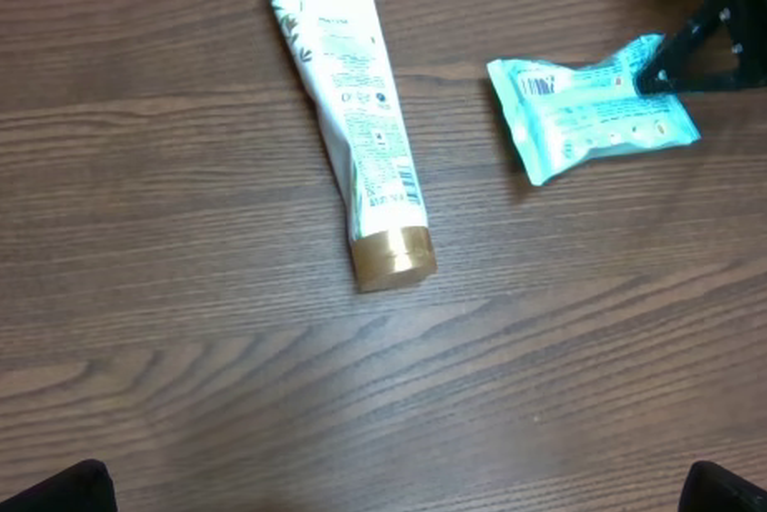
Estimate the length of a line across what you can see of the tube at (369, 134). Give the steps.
Real size ≈ 4.7 cm
Opposite edges: (328, 147), (402, 124)
Apparent size = sqrt((402 - 328)^2 + (147 - 124)^2) = 77 px
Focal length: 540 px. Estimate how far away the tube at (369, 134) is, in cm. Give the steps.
Depth = focal length * real size / apparent size = 540 * 4.7 / 77 = 33.0 cm
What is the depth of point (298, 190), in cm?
35.0
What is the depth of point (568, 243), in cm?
36.6
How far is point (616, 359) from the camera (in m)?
0.362
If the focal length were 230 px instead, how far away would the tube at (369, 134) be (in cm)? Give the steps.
Depth = focal length * real size / apparent size = 230 * 4.7 / 77 = 14.0 cm
